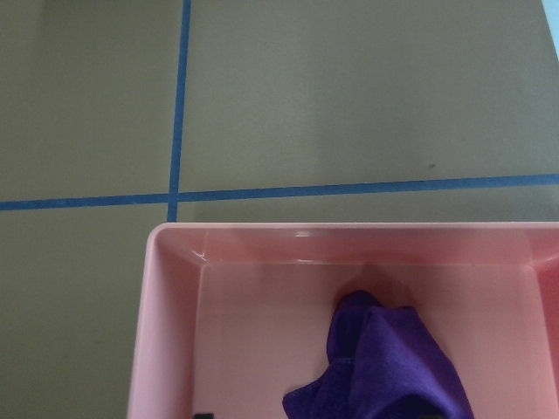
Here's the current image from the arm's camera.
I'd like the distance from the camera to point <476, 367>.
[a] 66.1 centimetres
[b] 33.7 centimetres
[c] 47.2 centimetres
[b]
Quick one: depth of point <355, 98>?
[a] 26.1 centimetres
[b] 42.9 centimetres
[b]
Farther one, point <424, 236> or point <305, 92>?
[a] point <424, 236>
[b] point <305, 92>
[b]
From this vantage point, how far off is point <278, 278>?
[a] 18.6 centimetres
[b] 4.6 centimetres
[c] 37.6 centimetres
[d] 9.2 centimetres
[c]
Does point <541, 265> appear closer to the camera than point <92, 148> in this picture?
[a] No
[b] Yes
[b]
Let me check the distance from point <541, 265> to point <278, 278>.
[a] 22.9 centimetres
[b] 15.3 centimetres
[a]
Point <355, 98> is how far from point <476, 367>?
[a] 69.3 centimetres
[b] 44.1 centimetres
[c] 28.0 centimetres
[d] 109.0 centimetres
[c]
